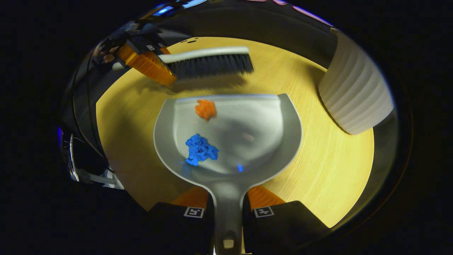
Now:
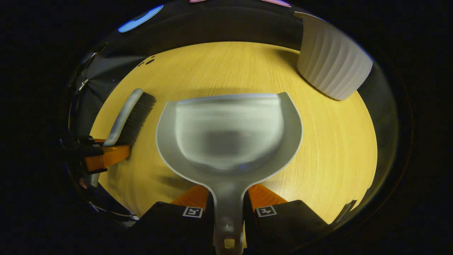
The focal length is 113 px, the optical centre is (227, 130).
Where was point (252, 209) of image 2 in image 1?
on the gripper
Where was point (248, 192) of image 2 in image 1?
on the gripper
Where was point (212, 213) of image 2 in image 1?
on the gripper
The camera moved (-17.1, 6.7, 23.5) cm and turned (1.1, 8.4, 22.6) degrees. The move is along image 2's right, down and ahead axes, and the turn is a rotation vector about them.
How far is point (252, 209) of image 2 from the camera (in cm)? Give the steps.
Same point in image 1: it moves with the camera, so can't triangulate
Estimated depth ≈ 7.0 cm
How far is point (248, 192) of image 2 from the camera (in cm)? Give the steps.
Same point in image 1: it moves with the camera, so can't triangulate
Estimated depth ≈ 10.0 cm
